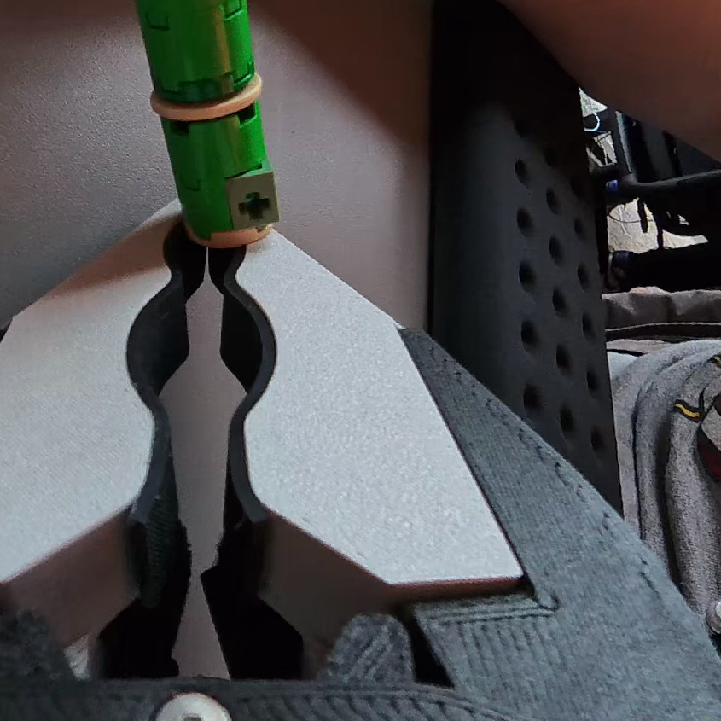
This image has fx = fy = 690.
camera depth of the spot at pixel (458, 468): 8 cm
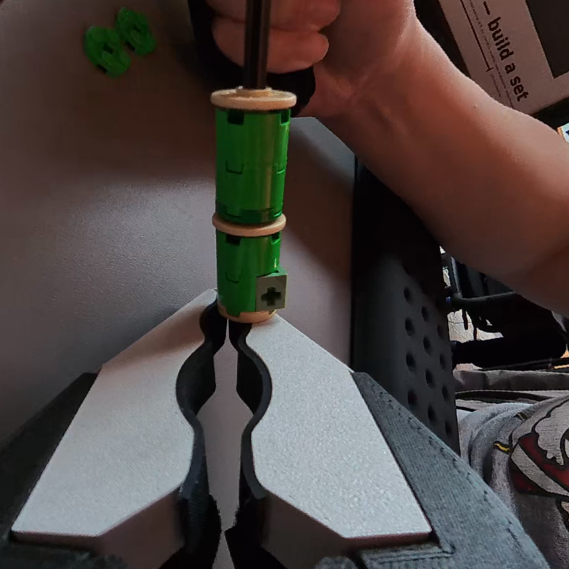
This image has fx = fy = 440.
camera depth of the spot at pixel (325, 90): 22 cm
